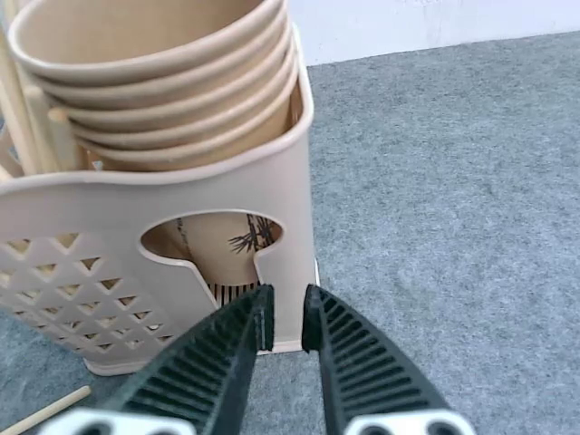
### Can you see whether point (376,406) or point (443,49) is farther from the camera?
point (443,49)

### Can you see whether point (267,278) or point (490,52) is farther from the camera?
point (490,52)

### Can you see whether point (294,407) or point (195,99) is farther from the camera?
point (294,407)

